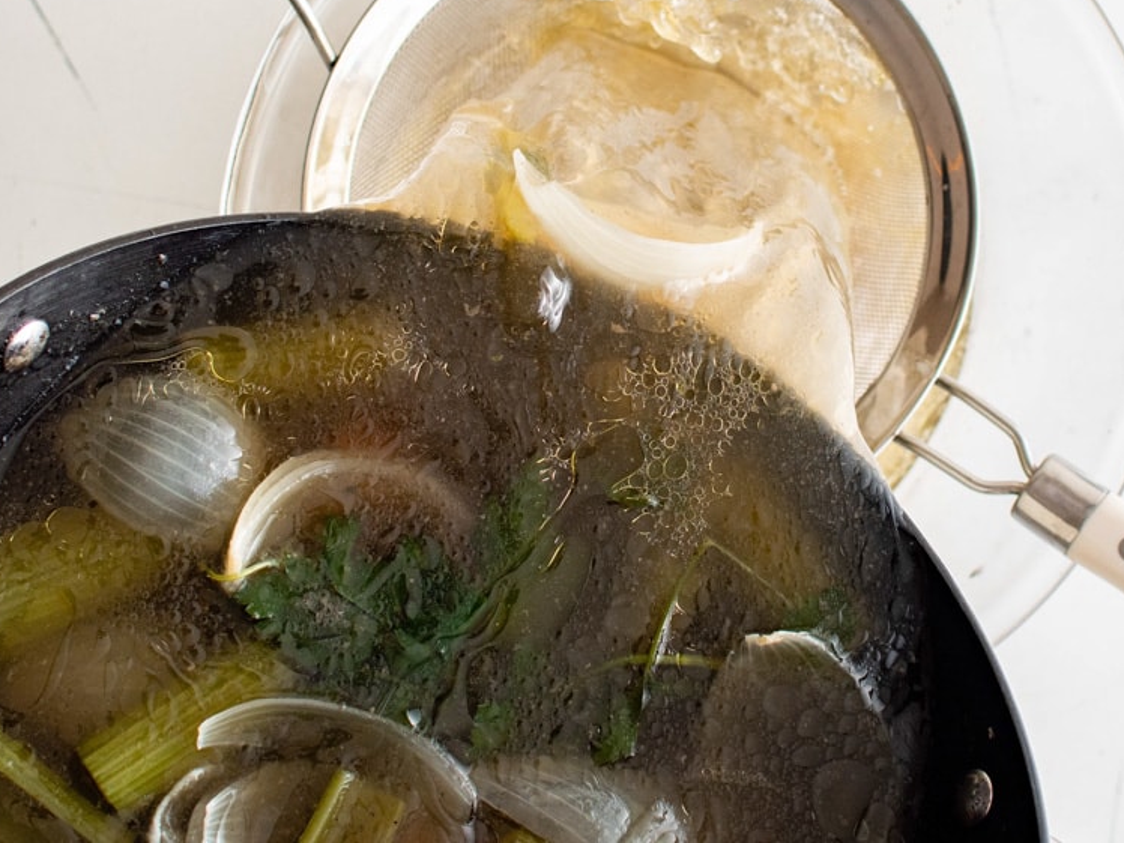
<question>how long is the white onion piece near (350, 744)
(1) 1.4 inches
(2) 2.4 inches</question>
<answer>(2)</answer>
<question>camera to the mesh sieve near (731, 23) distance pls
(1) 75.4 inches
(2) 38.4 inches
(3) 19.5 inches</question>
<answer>(3)</answer>
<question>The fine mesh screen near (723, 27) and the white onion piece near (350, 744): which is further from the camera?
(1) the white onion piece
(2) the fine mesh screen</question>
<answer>(2)</answer>
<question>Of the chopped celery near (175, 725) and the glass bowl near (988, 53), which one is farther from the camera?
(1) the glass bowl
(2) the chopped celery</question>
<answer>(1)</answer>
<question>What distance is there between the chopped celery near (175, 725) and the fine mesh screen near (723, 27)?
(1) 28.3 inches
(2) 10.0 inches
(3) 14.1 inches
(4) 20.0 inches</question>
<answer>(2)</answer>
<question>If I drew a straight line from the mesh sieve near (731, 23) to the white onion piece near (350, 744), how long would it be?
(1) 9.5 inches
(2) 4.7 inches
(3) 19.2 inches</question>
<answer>(1)</answer>
